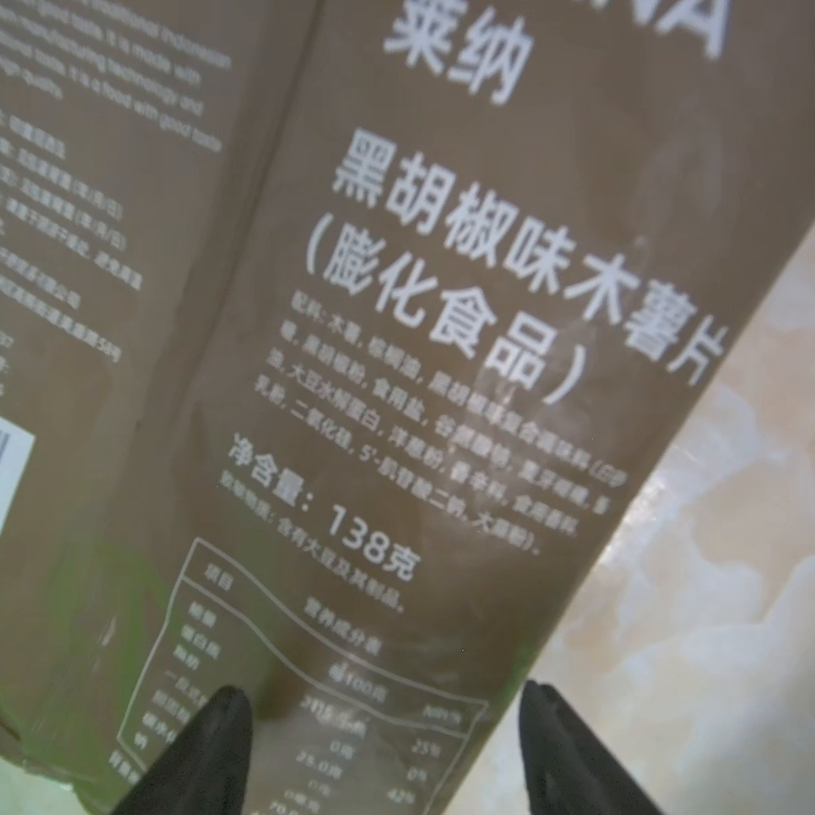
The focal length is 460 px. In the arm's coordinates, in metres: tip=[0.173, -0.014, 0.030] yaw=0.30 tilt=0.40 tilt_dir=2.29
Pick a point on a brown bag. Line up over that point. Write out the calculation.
Brown bag: at (334, 278)
Going straight down, the gripper lands at: (389, 695)
Gap right in the image ≈ -0.009 m
Gap up in the image ≈ 0.077 m
Image right, in the arm's axes = (cos(yaw), sin(yaw)) = (cos(0.30), sin(0.30)) = (0.955, 0.296)
Image up, in the arm's axes = (-sin(yaw), cos(yaw)) = (-0.296, 0.955)
Move = gap right × image right + gap up × image up = -0.009 × (0.955, 0.296) + 0.077 × (-0.296, 0.955) = (-0.031, 0.071) m
Goal = tip + move = (0.173, -0.014) + (-0.031, 0.071) = (0.142, 0.057) m
Length of the move = √((-0.031)² + 0.071²) = 0.077 m
Already lined up (within 0.02 m)? 0.077 ≥ 0.02, so no
